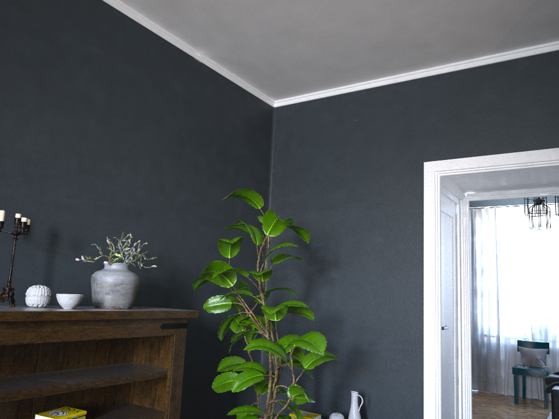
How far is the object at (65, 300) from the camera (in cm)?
223.1
